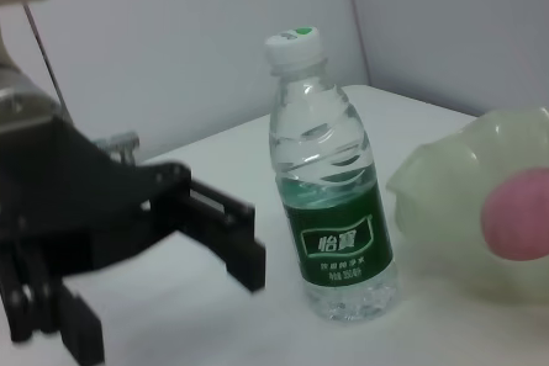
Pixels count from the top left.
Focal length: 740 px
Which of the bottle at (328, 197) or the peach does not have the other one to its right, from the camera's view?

The peach

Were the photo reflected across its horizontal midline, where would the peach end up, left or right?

Right

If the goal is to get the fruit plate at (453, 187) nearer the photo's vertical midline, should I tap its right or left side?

Right

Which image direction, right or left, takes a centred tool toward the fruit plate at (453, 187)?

Right

